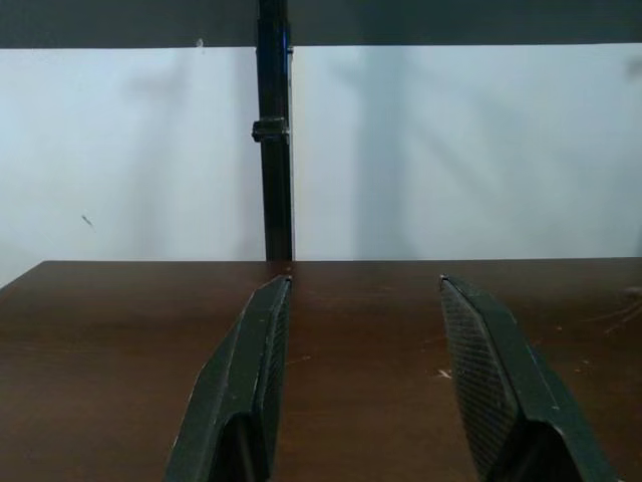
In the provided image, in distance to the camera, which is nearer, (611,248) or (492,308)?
(492,308)

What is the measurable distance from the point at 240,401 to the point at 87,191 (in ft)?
3.221

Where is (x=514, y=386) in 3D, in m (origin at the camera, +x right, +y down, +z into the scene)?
(0.034, 0.027, 0.070)

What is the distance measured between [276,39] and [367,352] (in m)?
0.514

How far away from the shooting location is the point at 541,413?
2.59 inches

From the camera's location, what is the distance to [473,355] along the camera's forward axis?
0.278ft

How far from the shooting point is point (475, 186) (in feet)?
2.867

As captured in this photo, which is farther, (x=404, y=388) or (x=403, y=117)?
(x=403, y=117)

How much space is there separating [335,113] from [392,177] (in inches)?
7.11

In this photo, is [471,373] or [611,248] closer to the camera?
[471,373]

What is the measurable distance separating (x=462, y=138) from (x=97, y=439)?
79.8 cm

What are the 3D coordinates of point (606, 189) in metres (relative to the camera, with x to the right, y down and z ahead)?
(0.611, -0.093, 0.865)

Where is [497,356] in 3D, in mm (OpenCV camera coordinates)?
(33, 23, 76)

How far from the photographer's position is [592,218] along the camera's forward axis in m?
0.884

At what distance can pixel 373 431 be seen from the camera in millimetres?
288

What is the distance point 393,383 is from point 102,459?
0.219 m

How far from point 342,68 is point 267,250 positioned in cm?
39.4

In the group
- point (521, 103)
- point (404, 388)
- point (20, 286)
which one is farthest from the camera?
point (521, 103)

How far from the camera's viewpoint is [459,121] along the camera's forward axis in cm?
83.6

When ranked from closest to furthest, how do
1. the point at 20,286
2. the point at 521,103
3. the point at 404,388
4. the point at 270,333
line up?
the point at 270,333, the point at 404,388, the point at 20,286, the point at 521,103

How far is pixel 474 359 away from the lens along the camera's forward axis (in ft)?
0.277

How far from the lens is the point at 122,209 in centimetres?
91.1

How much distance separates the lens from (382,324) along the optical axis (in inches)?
16.90
